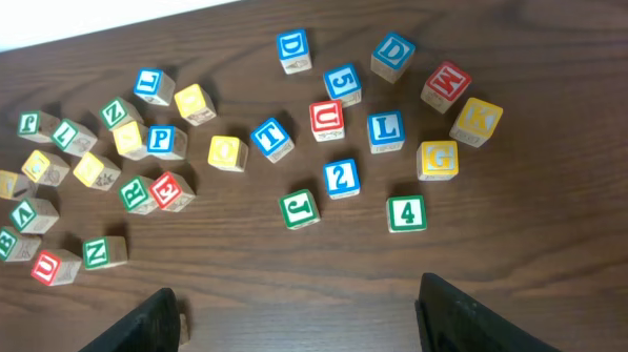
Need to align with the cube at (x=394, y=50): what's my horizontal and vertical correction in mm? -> 101 millimeters to the right / 55 millimeters up.
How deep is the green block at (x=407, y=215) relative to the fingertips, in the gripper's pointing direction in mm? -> About 192 millimeters.
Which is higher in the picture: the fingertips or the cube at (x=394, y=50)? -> The cube at (x=394, y=50).
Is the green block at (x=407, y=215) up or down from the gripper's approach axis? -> Down.
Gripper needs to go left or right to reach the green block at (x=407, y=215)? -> Right.
